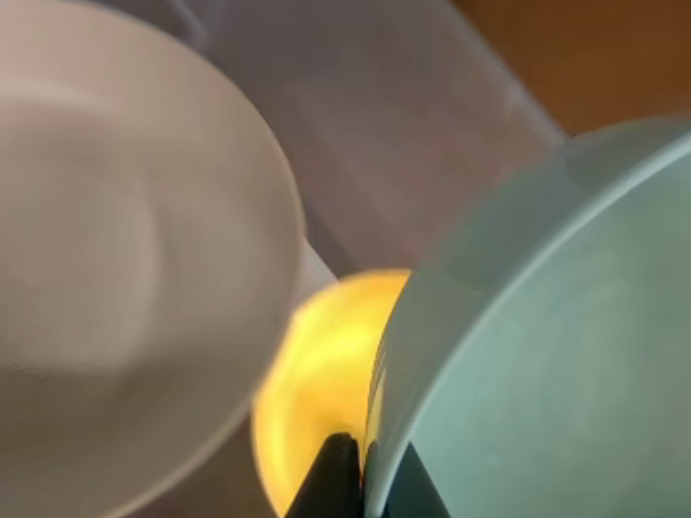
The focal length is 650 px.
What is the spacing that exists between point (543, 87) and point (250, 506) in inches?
11.88

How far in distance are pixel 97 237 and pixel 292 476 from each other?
0.123 metres

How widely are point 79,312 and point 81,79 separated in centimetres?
9.6

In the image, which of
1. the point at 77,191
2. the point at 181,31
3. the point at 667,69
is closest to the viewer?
the point at 77,191

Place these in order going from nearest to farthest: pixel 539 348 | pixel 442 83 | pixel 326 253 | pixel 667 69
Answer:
1. pixel 539 348
2. pixel 326 253
3. pixel 442 83
4. pixel 667 69

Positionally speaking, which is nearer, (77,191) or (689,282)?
(689,282)

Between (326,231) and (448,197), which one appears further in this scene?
(448,197)

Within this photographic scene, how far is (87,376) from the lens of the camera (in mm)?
258

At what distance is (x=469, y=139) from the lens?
1.236 feet

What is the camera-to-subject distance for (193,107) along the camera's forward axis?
26.6cm

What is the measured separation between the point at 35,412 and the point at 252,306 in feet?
0.293

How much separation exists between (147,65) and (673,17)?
0.405m

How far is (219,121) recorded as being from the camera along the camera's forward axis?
26.3 cm

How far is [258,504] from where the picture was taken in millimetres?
275

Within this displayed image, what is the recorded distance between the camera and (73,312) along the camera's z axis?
10.29 inches

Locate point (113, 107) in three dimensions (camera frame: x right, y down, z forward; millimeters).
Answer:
(-97, -64, 274)

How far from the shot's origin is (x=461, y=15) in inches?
16.21

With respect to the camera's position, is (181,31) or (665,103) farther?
(665,103)

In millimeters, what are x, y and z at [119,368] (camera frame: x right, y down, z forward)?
(-89, 43, 262)

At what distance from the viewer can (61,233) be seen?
267mm

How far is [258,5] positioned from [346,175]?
115 mm

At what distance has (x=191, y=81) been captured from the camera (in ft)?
0.864

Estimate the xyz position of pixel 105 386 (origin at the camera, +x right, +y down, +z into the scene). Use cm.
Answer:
(-9.3, 4.9, 25.9)
